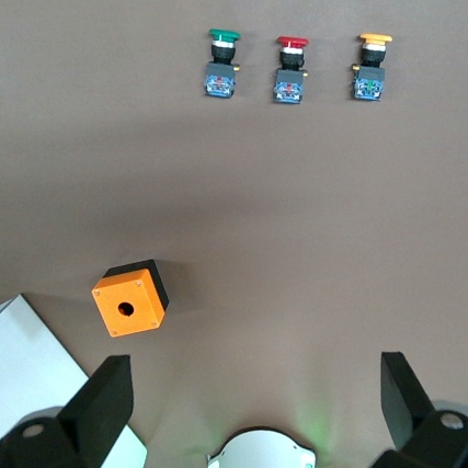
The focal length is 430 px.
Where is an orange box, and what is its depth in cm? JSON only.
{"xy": [132, 298], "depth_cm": 57.0}
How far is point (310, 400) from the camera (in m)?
0.708
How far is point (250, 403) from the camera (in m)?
0.708
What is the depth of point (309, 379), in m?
0.694
